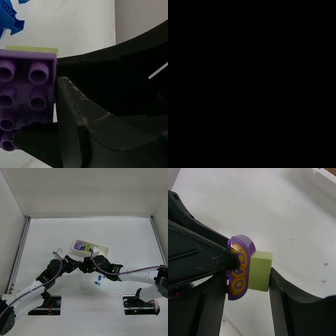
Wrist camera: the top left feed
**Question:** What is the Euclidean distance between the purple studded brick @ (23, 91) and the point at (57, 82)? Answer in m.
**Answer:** 0.021 meters

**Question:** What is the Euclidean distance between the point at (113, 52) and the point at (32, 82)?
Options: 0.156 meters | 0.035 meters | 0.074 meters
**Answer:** 0.074 meters

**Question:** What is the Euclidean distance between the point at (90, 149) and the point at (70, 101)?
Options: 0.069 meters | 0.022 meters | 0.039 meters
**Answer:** 0.039 meters

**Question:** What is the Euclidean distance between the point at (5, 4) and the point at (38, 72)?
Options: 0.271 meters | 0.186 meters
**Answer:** 0.186 meters

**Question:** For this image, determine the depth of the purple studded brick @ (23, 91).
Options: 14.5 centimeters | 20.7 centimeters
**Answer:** 14.5 centimeters

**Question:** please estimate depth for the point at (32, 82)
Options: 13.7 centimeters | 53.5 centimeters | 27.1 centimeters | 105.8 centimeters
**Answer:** 13.7 centimeters

